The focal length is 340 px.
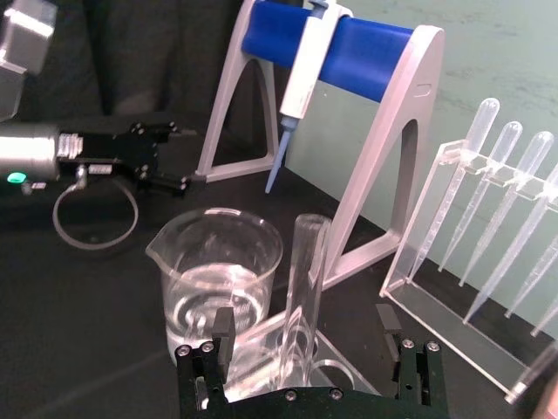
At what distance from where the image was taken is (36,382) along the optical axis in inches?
11.08

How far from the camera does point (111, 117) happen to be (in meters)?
0.757

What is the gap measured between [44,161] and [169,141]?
363mm

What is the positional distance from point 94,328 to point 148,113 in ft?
1.966

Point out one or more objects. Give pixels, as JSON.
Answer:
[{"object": "test tube", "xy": [305, 280]}]

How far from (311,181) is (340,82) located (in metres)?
0.705

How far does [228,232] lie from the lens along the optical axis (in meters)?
0.307

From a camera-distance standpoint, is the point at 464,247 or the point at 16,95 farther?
the point at 464,247

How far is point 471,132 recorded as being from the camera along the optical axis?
0.299 metres

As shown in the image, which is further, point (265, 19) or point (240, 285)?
point (265, 19)

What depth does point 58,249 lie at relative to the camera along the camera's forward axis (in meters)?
0.407

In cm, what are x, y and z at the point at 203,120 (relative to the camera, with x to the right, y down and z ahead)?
(-18.1, -21.8, 83.0)

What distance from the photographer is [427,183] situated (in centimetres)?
32.2

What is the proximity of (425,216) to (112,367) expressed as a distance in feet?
1.071

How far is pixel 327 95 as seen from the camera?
3.009 feet

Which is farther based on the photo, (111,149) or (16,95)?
(111,149)

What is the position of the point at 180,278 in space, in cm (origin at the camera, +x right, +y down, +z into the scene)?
(-6.5, 4.5, 22.7)

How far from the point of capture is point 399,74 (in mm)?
308
